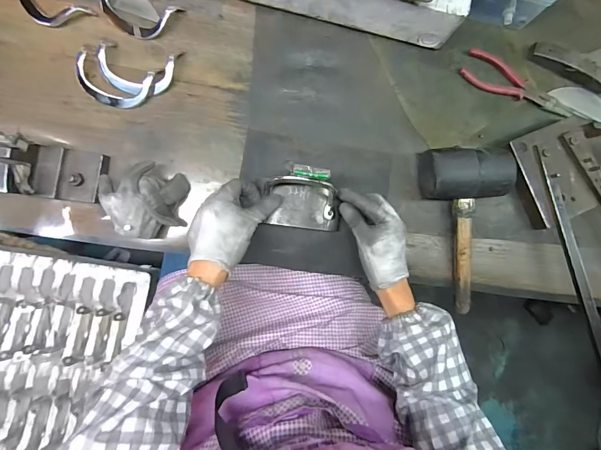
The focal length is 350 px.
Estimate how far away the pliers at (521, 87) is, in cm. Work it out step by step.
Opposite edges: (463, 68), (568, 117)
Physical size across the line of sight: about 18.0 cm
Size in pixels = sqrt((568 - 463)^2 + (117 - 68)^2) = 116 px
Depth = focal length * physical size / size in pixels = 350 * 18.0 / 116 = 54.3 cm
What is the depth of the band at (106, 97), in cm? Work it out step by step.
Opposite edges: (75, 70), (149, 95)
Physical size across the line of sight: about 10.2 cm
Size in pixels = sqrt((149 - 75)^2 + (95 - 70)^2) = 78 px
Depth = focal length * physical size / size in pixels = 350 * 10.2 / 78 = 45.8 cm
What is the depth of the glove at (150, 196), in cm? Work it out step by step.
Opposite edges: (99, 190), (190, 190)
Physical size across the line of sight: about 11.2 cm
Size in pixels = 190 - 99 = 91 px
Depth = focal length * physical size / size in pixels = 350 * 11.2 / 91 = 43.1 cm
